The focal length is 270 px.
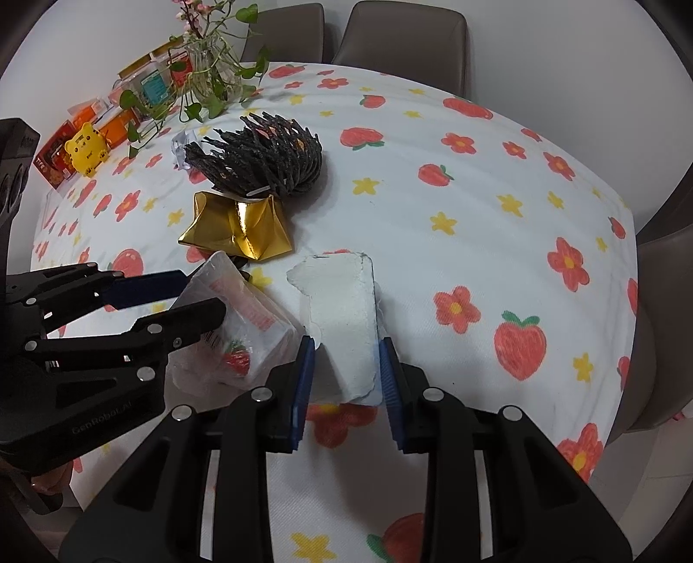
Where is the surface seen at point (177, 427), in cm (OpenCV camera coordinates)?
(-4.9, 4.3, 5.7)

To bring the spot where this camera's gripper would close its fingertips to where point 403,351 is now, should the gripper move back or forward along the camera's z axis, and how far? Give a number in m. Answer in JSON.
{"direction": "forward", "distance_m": 0.042}

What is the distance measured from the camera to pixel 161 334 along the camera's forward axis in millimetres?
87

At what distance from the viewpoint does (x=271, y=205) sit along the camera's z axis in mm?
180

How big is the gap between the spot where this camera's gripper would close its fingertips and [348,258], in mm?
47

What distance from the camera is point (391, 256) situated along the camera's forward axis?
0.204 m

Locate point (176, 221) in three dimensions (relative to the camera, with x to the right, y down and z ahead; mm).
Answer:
(-187, -63, 247)

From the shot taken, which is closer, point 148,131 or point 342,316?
point 342,316

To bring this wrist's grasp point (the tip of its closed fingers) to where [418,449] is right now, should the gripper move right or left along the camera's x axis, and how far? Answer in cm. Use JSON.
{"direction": "right", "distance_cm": 2.0}

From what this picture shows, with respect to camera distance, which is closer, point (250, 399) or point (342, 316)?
point (250, 399)

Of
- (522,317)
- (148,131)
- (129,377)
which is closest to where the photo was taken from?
(129,377)

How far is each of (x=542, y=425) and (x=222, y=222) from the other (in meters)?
0.290

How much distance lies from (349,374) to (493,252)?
0.160 meters

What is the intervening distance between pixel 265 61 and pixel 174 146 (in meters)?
0.228

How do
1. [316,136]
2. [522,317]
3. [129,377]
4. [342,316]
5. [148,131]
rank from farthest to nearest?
[148,131]
[316,136]
[522,317]
[342,316]
[129,377]

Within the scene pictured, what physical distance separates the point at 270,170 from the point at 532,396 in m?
0.252

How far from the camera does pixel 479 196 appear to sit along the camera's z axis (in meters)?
0.227

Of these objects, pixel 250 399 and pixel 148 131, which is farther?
pixel 148 131

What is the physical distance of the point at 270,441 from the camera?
2.48 inches

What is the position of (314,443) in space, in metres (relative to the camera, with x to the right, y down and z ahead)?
(-0.021, 0.106, 0.147)

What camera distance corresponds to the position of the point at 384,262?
0.663 ft

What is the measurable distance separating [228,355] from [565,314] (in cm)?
25.2

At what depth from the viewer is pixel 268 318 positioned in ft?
0.458

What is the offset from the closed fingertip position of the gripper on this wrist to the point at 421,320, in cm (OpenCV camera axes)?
(5.1, -0.7, 5.0)

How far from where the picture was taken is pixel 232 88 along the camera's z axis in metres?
0.362

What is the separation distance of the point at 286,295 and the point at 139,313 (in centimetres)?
15.7

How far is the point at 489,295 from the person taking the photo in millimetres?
182
